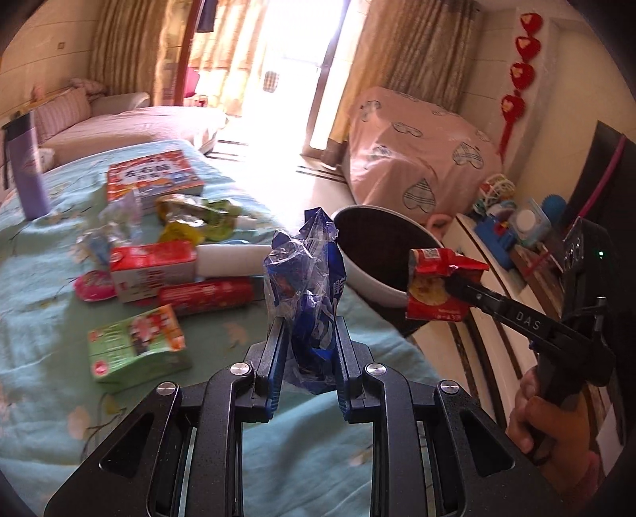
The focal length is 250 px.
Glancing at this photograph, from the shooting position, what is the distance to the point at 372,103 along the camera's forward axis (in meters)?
1.474

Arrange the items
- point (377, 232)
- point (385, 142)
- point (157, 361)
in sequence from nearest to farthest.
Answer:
point (157, 361)
point (377, 232)
point (385, 142)

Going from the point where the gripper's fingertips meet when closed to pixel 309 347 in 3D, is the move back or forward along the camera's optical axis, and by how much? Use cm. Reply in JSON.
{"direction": "back", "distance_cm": 2.6}

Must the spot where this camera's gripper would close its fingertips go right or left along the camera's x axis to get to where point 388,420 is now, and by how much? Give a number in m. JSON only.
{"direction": "right", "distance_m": 0.022}

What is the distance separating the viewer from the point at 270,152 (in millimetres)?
2123

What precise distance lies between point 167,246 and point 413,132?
5.079ft

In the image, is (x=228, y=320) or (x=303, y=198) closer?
(x=228, y=320)

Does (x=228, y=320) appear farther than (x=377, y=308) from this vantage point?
No

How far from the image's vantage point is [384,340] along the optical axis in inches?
8.90

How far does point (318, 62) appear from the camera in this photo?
252.2 centimetres

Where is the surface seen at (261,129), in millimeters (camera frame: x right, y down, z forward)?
(-566, -1668, 2755)

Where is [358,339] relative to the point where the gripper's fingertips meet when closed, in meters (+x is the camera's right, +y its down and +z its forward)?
(0.051, 0.041, 0.096)

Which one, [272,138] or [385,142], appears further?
[272,138]

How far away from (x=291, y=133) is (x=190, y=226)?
9.576 ft

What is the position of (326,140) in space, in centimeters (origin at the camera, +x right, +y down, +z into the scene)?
(18.8, -113.4, 210.9)

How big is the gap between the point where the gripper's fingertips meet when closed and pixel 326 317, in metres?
0.023

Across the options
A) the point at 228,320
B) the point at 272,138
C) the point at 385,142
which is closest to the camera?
the point at 228,320

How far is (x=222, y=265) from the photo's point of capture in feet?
0.711

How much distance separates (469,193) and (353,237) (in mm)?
1131

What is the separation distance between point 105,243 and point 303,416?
249mm

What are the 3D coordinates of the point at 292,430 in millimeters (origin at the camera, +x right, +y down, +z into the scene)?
(-10, 127, 153)

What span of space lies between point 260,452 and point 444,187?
138.0 cm

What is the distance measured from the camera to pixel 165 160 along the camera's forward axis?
15.25 inches

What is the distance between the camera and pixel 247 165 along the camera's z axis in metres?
1.773

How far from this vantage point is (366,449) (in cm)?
15.3

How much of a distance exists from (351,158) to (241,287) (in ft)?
5.083

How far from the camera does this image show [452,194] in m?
1.149
